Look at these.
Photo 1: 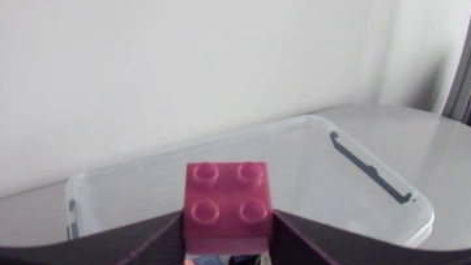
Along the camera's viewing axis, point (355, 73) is 77.2 centimetres out.
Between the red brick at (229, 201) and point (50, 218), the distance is 42.8 centimetres.
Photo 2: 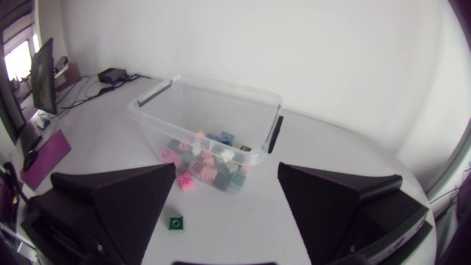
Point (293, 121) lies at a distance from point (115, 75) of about 97.5 centimetres.
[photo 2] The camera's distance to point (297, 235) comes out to 26.7 centimetres.
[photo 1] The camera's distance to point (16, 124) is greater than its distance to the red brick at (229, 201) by 28.2 centimetres.
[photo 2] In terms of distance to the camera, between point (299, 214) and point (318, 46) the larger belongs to point (318, 46).
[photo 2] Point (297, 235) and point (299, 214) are 28.5 centimetres apart.
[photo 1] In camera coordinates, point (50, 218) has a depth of 39.3 centimetres.
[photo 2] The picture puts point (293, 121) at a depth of 56.7 centimetres.
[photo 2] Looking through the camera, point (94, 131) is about 49.3 centimetres away.
